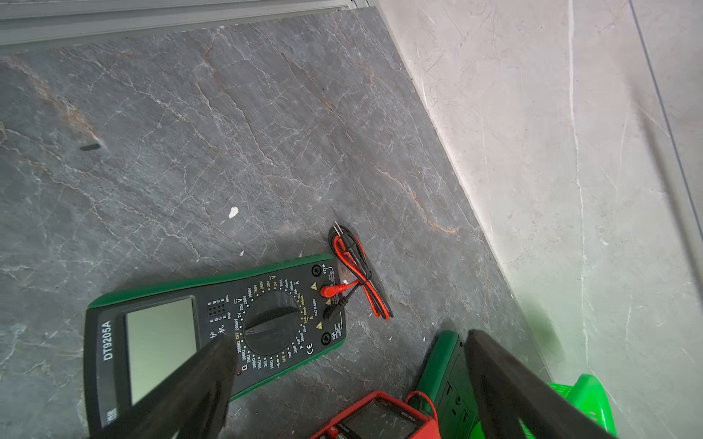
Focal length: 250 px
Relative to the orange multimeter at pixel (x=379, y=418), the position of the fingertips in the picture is higher.
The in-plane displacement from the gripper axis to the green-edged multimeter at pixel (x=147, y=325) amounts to 13cm to the left and 4cm down.
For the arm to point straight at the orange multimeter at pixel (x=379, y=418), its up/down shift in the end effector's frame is 17cm down.
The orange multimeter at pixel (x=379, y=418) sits 18cm from the gripper's fingertips.
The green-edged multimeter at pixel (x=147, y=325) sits 14cm from the gripper's fingertips.
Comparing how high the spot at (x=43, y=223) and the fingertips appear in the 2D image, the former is higher.
